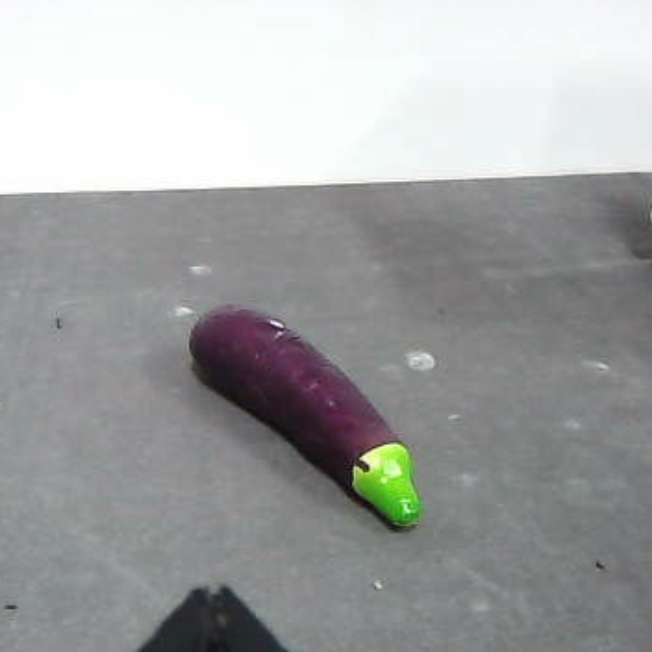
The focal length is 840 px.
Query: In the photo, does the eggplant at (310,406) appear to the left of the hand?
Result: no
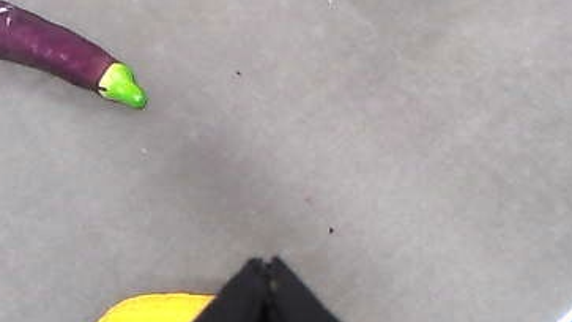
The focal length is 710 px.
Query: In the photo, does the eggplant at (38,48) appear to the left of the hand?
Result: yes
